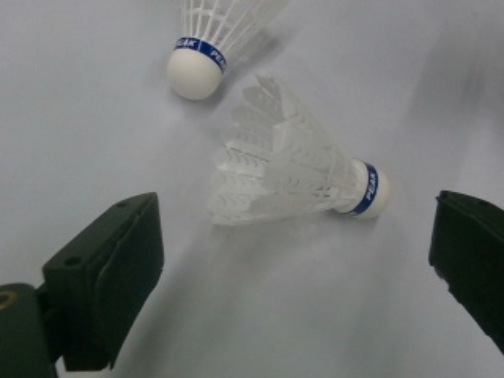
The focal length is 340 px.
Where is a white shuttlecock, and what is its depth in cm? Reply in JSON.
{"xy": [284, 177], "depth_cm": 11.9}
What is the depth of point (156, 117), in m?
0.167
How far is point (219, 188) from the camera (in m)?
0.159
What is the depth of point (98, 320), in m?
0.064
